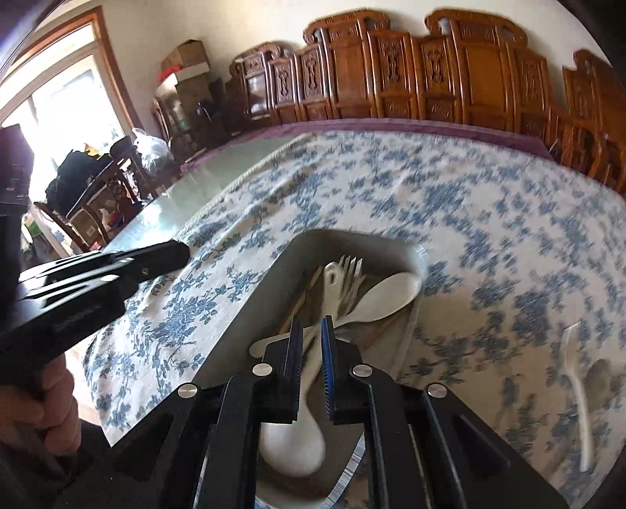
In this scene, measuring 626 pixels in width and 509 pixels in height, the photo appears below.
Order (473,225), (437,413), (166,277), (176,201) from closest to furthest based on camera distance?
(437,413) < (473,225) < (166,277) < (176,201)

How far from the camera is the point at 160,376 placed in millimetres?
206

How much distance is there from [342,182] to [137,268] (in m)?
0.346

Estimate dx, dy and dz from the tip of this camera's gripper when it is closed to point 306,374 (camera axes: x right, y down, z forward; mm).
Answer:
(-5, 49, 44)

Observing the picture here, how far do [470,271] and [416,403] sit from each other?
0.642 ft

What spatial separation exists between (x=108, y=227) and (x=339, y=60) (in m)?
1.569

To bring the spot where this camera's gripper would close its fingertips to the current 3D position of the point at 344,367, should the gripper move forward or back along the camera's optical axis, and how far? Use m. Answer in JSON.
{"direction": "back", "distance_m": 0.045}

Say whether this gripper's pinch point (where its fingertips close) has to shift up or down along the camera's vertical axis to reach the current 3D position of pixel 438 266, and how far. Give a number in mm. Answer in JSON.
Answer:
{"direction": "up", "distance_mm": 35}

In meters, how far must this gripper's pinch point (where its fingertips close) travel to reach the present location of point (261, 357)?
0.087

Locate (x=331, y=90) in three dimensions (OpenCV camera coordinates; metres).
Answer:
(0.114, -0.972, 1.091)

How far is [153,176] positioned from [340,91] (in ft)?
4.436

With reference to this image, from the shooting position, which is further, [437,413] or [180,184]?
[180,184]

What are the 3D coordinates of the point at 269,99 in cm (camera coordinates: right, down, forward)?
(-28.2, -111.2, 133.1)

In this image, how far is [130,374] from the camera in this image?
0.215 metres

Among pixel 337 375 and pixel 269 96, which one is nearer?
pixel 337 375

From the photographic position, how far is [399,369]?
6.52 inches

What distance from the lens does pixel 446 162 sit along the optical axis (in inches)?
14.44

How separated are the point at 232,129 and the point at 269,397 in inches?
79.44

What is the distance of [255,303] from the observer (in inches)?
7.43

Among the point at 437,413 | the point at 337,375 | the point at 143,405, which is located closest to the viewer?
the point at 437,413

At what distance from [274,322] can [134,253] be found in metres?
0.136

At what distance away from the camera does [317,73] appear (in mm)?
1067

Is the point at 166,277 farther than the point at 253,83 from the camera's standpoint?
No

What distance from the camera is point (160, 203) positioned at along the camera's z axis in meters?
0.609

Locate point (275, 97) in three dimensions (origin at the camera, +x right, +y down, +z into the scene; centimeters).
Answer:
(-23.8, -110.2, 130.1)

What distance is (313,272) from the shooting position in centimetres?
25.0

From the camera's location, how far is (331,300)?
8.06 inches
